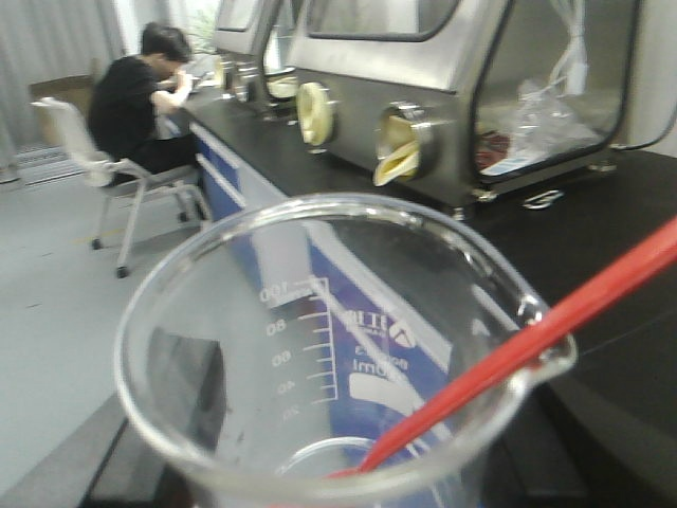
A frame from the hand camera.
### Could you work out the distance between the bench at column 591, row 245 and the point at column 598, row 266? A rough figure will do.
~7 centimeters.

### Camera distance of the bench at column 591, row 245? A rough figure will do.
~83 centimeters.

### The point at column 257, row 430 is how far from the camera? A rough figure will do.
~14 centimeters.

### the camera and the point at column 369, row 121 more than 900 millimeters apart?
Yes.

